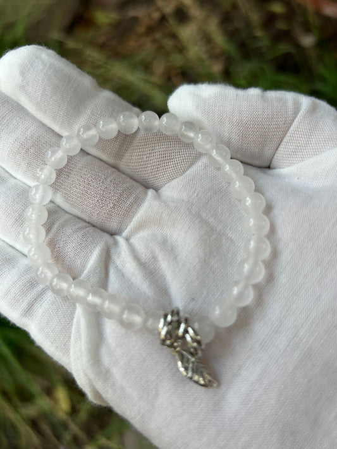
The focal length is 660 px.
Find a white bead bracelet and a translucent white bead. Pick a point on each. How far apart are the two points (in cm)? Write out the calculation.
White bead bracelet: pixel (114, 302), depth: about 16.7 cm
Translucent white bead: pixel (250, 269), depth: about 16.9 cm
Gap in the image plane: about 3.6 cm
Depth gap = 16.9 - 16.7 = 0.2 cm
Straight-line distance = sqrt(gap in the image plane^2 + depth gap^2) = sqrt(3.6^2 + 0.2^2) = 3.6 cm
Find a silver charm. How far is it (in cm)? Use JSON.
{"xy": [184, 347], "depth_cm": 16.4}
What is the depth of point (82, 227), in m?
0.184
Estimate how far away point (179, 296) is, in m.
0.172
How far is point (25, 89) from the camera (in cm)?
18.4
